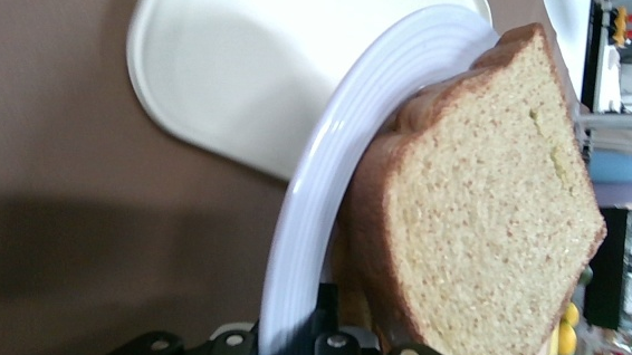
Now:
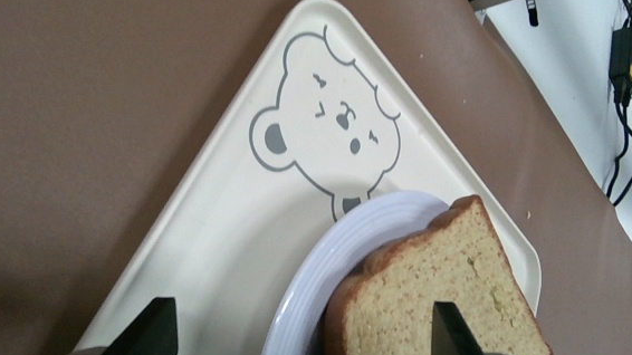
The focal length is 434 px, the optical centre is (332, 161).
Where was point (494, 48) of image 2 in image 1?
out of view
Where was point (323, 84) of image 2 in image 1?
out of view
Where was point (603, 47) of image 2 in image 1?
out of view
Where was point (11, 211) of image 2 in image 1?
out of view
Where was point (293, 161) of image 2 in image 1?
out of view
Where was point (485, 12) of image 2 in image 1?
out of view
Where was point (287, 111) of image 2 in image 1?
out of view
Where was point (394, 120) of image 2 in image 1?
out of view
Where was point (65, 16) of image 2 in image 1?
out of view
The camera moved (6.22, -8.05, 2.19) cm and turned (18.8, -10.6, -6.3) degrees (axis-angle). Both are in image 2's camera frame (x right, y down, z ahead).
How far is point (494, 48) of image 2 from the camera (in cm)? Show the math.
Match in image 1: out of view, so can't triangulate
Estimated depth ≈ 43.4 cm
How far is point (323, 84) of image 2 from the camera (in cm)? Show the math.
Match in image 1: out of view, so can't triangulate
Estimated depth ≈ 26.5 cm
